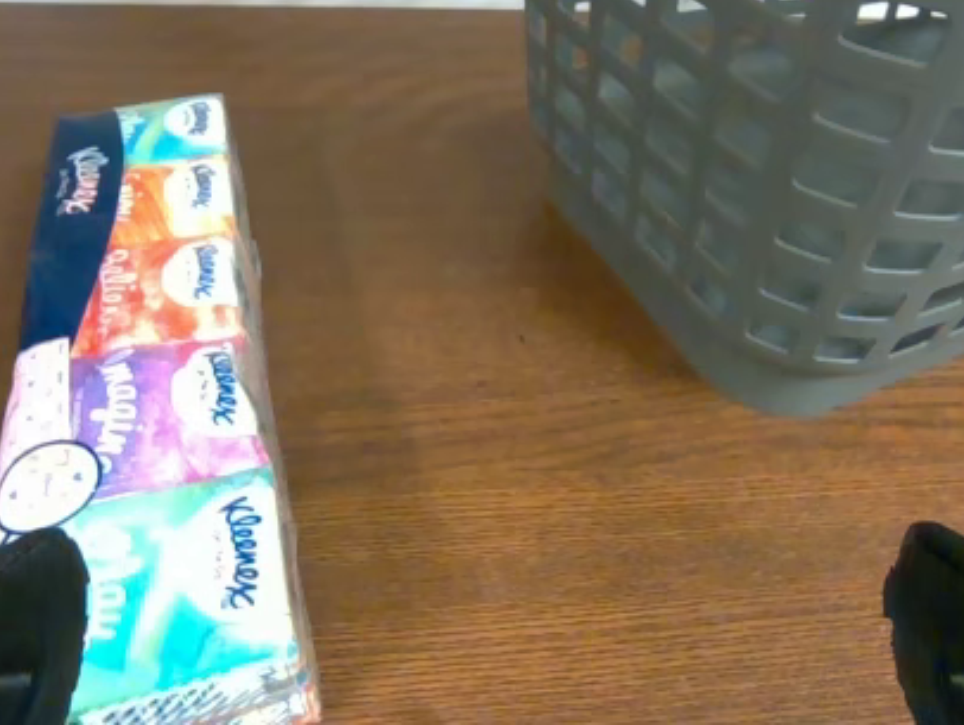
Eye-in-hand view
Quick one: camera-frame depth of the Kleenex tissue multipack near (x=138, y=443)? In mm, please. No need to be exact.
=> Approx. 208 mm.
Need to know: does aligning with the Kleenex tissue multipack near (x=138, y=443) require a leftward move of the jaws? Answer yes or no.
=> Yes.
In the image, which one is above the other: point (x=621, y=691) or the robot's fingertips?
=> The robot's fingertips.
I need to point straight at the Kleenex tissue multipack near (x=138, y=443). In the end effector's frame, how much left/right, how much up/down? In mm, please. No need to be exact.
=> Left 102 mm / down 55 mm.
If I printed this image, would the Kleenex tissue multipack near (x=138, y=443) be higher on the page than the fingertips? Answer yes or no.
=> Yes.
